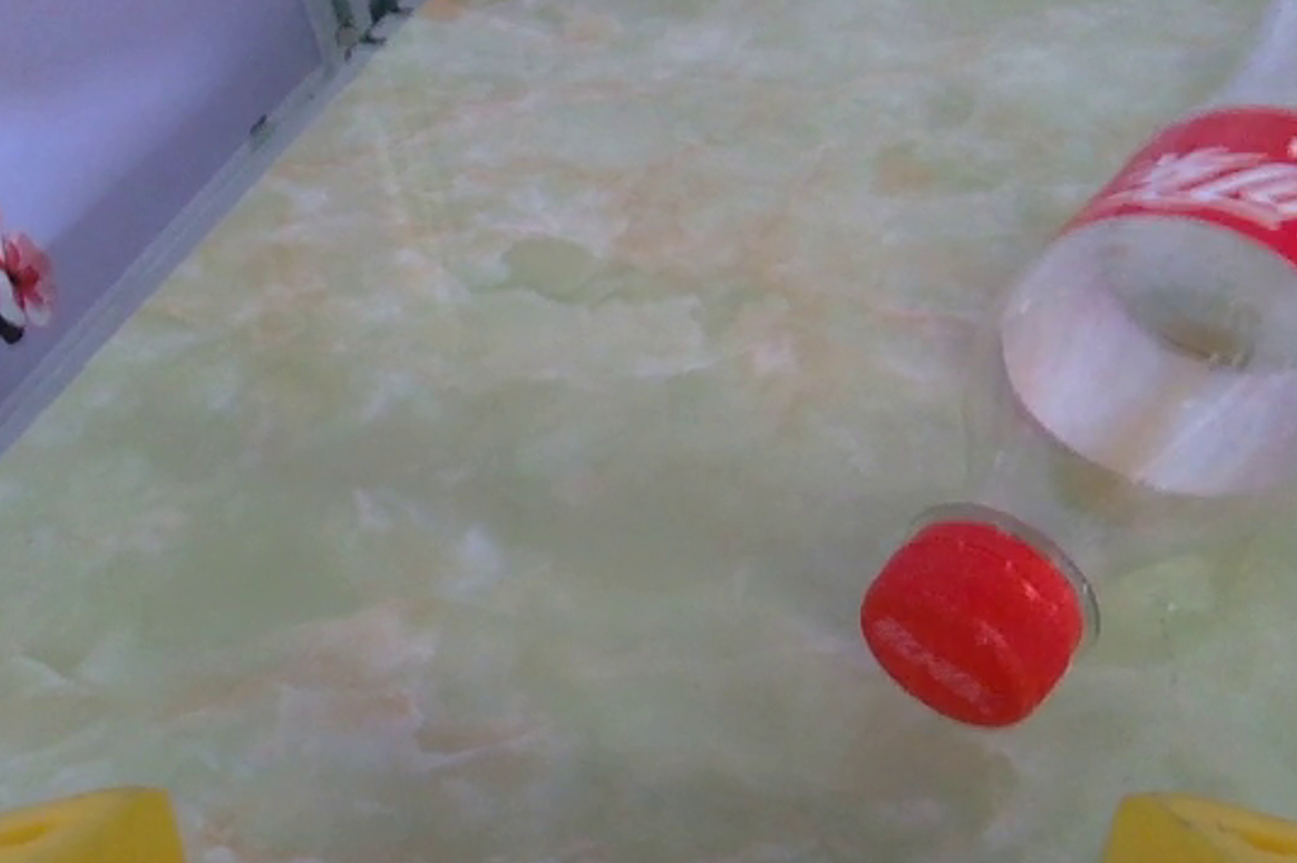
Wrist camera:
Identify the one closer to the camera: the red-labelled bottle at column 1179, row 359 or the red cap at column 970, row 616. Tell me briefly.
The red cap is the nearer one.

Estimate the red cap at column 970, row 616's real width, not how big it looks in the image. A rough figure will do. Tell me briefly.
3 centimetres, roughly.

